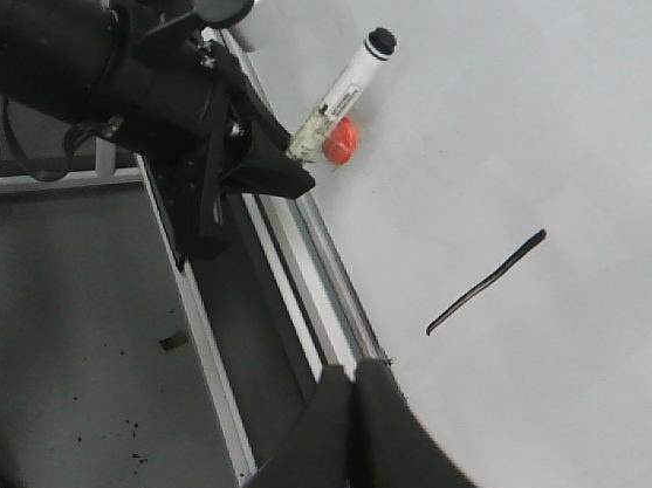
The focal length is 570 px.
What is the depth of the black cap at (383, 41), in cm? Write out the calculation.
True size ≈ 1.4 cm
Opposite edges: (373, 31), (394, 52)
Size in pixels = √((394 - 373)² + (52 - 31)²) = 30 px
Distance from the camera = focal length × true size / size in pixels = 570 × 1.4 / 30 = 26.6 cm
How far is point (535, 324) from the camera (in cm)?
25.9
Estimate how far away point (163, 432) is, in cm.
108.7
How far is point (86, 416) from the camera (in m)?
1.05
